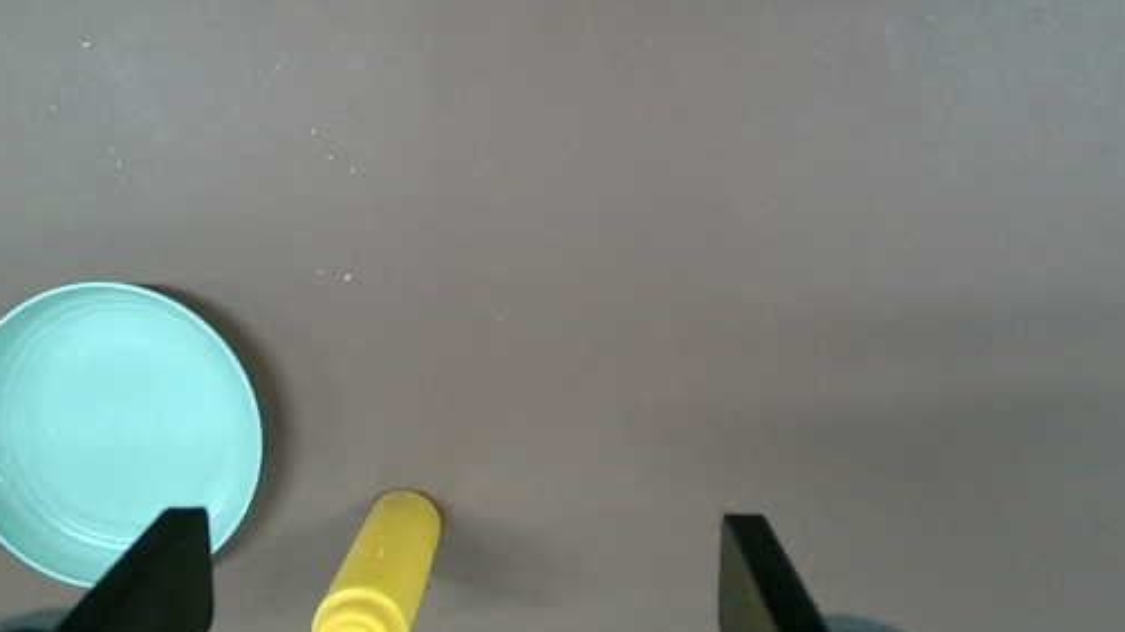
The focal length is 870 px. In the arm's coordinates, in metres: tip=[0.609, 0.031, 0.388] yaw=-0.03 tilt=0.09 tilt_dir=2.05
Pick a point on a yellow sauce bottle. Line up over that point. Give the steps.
Yellow sauce bottle: at (364, 617)
Spot straight below the gripper: (536, 288)
Offset right in the picture: about -0.082 m
Offset up in the picture: about -0.145 m
Picture right, in the arm's axes = (cos(yaw), sin(yaw)) = (cos(-0.03), sin(-0.03)) = (1.000, -0.030)
Picture up, in the arm's axes = (-sin(yaw), cos(yaw)) = (0.030, 1.000)
Move = offset right * picture right + offset up * picture up = -0.082 * (1.000, -0.030) + (-0.145) * (0.030, 1.000) = (-0.086, -0.143) m
Target = tip + move = (0.609, 0.031) + (-0.086, -0.143) = (0.523, -0.112) m
Distance to move = sqrt((-0.086)^2 + (-0.143)^2) = 0.167 m
Lined up already (within 0.02 m)? 0.167 >= 0.02, so no
